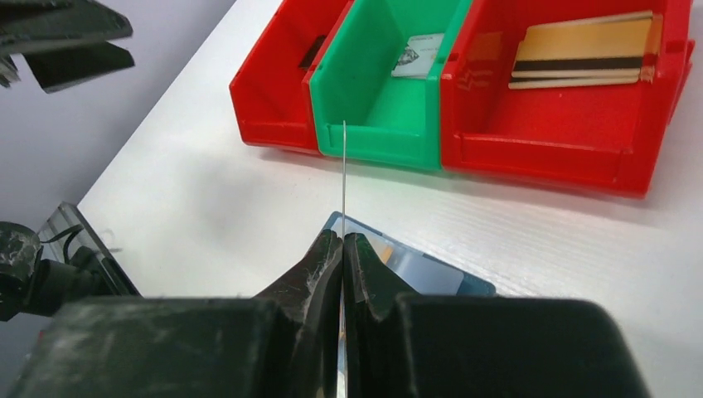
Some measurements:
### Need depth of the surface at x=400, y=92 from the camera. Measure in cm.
Estimated at 35.2 cm.

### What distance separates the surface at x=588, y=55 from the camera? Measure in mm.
Approximately 267 mm.

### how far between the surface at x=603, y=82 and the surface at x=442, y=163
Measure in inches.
Close to 5.1 in.

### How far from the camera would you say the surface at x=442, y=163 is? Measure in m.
Around 0.255 m.

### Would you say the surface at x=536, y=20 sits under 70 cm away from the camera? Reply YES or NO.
YES

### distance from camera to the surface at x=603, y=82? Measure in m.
The depth is 0.252 m.

